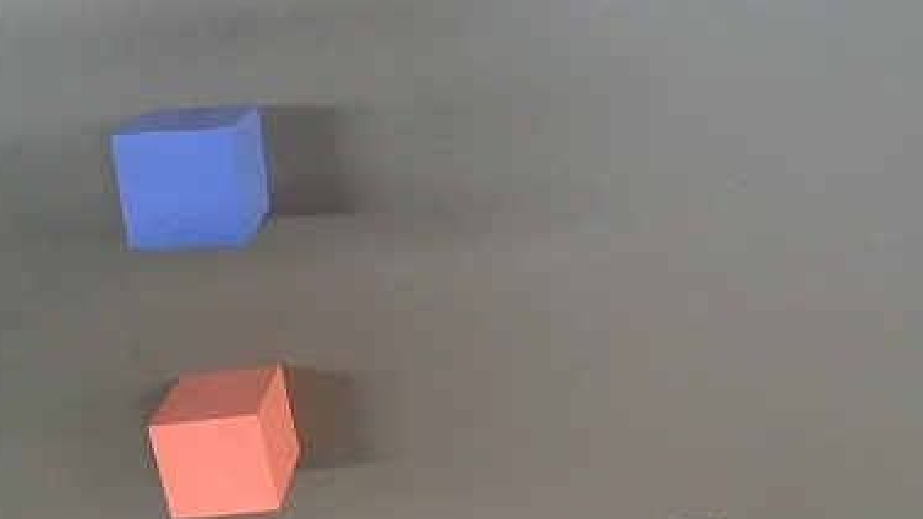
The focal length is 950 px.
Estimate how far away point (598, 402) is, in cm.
56.7
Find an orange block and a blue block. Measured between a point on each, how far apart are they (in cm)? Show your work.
Orange block: at (221, 432), depth ≈ 51.4 cm
Blue block: at (189, 162), depth ≈ 46.6 cm
Gap across the image ≈ 14.5 cm
Depth gap = 51.4 - 46.6 = 4.8 cm
Straight-line distance = √(gap across the image² + depth gap²) = √(14.5² + 4.8²) = 15.3 cm
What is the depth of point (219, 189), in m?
0.47
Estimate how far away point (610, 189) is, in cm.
52.7
